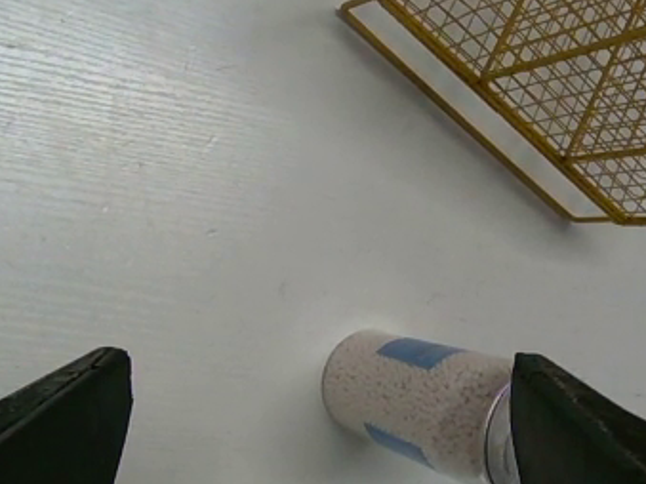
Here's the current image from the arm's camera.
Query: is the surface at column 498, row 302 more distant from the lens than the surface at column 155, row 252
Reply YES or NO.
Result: YES
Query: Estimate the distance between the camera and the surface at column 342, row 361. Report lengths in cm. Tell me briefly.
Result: Estimated at 40.4 cm.
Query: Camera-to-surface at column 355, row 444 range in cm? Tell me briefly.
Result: Approximately 42.5 cm.
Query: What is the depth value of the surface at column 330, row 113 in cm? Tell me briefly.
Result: Depth: 41.4 cm.
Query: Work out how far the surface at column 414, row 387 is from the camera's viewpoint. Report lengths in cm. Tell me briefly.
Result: About 34.3 cm.
